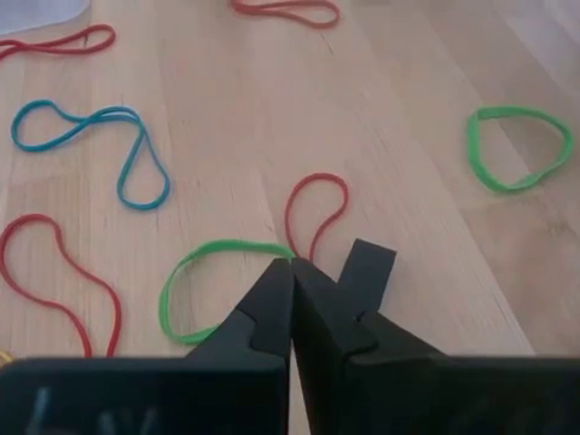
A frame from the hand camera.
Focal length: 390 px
**Question:** From the point at (344, 273), how far is the point at (384, 337)?
(1) 5.8 cm
(2) 11.0 cm
**Answer:** (2) 11.0 cm

**Question:** Which one's further back, the point at (5, 40) or the point at (384, 337)?
(1) the point at (384, 337)
(2) the point at (5, 40)
**Answer:** (2) the point at (5, 40)

**Question:** Camera-to-point at (154, 41) range?
(1) 8.9 cm
(2) 18.6 cm
(3) 26.8 cm
(4) 12.9 cm
**Answer:** (3) 26.8 cm

